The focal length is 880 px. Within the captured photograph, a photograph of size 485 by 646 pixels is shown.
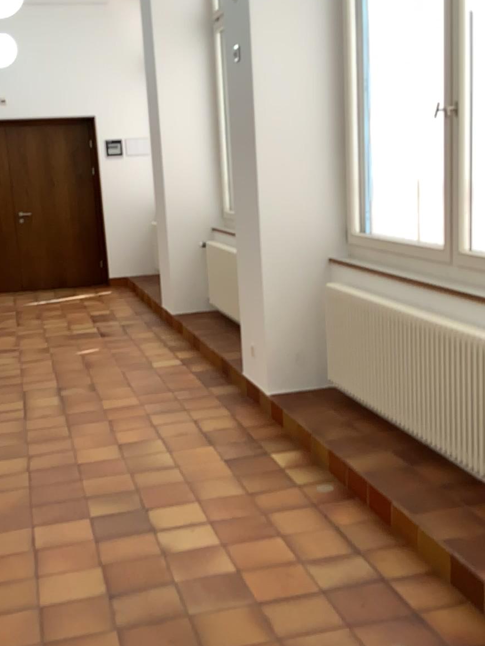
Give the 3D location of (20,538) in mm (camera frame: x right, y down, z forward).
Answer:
(-930, 904, 3703)

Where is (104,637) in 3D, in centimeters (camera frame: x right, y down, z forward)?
(-45, 103, 289)

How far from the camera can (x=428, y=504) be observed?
143 inches

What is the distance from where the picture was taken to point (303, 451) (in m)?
4.61

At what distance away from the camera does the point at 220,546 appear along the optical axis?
3536 mm

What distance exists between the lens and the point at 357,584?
317cm

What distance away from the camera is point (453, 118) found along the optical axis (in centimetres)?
403

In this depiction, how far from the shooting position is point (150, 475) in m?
4.36

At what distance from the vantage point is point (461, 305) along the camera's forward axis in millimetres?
3859

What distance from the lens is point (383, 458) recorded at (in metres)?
4.26

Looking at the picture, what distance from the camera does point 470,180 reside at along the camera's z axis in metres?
4.00
